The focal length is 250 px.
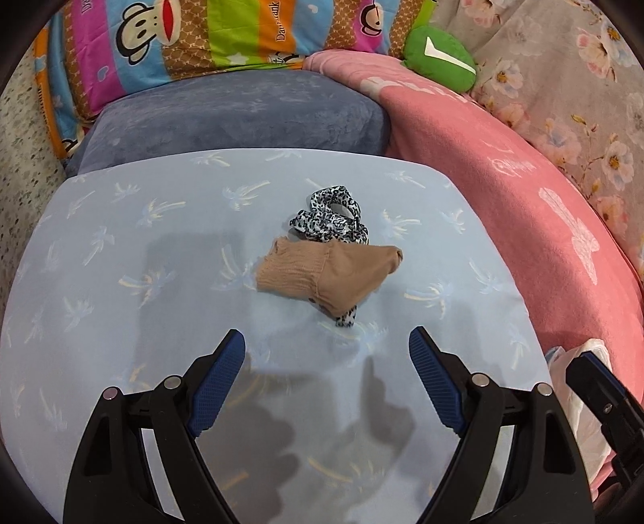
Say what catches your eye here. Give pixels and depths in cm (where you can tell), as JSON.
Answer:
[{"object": "white-lined trash bin", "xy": [565, 376]}, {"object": "light blue cloth-covered table", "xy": [121, 282], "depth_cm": 15.8}, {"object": "crumpled tan stocking", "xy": [328, 272], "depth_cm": 16.2}, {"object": "grey-blue cushion", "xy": [234, 117], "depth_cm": 37.0}, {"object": "black-and-white leopard-print strip", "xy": [332, 216], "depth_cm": 21.9}]

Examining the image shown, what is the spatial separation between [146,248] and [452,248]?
12.25 inches

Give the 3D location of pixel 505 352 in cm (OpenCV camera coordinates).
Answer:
(17.6, 8.7, 18.8)

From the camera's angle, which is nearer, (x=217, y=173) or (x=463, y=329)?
(x=463, y=329)

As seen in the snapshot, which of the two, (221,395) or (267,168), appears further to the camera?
(267,168)

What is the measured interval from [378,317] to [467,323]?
0.09 m

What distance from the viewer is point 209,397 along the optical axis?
0.240 feet

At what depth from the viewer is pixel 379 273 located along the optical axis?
0.527 ft

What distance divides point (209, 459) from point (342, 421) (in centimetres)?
9.3

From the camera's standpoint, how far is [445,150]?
0.42 meters

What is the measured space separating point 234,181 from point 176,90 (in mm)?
486

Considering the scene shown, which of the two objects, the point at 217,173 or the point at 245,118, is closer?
the point at 217,173

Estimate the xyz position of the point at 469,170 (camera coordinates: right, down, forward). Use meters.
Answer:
(0.267, -0.177, 0.389)

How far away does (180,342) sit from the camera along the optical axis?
0.15 metres

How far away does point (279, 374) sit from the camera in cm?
15.1

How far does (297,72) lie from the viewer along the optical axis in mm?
611

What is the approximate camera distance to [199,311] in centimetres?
16.3

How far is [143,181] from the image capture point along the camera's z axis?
0.23 m
